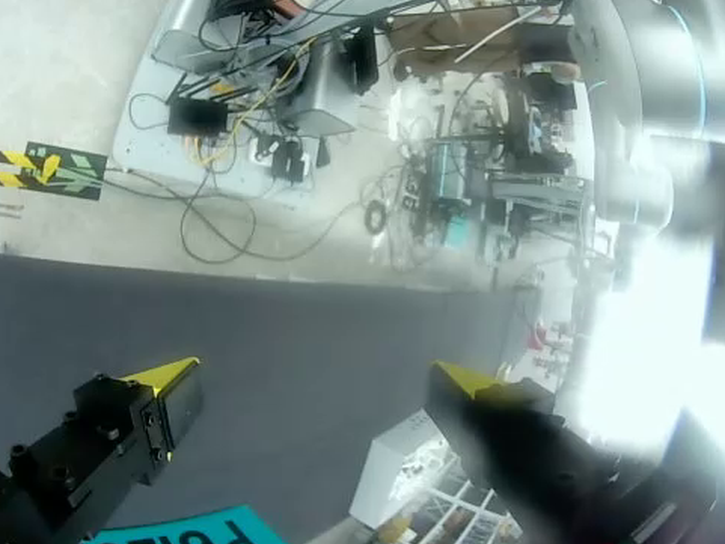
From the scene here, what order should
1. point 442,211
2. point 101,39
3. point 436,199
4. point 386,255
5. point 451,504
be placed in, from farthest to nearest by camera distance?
1. point 451,504
2. point 442,211
3. point 436,199
4. point 386,255
5. point 101,39

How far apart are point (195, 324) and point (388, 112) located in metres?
1.829

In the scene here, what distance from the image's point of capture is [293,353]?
45.6 centimetres

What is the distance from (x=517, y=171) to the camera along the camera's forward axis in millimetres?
2138

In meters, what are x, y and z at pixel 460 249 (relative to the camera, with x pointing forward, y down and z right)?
(2.769, -0.192, 0.886)

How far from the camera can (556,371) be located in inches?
68.62

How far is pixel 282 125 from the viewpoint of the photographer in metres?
1.084

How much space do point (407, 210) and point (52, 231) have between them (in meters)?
1.940

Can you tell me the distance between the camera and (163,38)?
0.555 metres

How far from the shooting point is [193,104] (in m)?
0.792

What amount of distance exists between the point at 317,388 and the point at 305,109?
89.8cm

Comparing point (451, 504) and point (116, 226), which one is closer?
point (116, 226)

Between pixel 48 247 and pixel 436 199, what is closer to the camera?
pixel 48 247

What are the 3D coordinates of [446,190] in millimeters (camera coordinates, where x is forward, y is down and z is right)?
(2069, -542, 585)

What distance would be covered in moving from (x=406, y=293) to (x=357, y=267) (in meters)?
1.072

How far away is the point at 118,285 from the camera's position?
0.821ft

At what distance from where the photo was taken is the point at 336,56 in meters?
0.965

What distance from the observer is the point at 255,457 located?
0.427 metres

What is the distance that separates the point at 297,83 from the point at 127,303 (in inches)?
40.32

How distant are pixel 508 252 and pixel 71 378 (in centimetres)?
284.2

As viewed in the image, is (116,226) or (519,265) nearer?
(116,226)

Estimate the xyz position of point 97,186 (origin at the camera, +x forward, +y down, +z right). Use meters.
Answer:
(0.701, -0.257, -0.810)

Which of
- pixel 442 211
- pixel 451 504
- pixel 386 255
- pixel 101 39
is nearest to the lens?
pixel 101 39
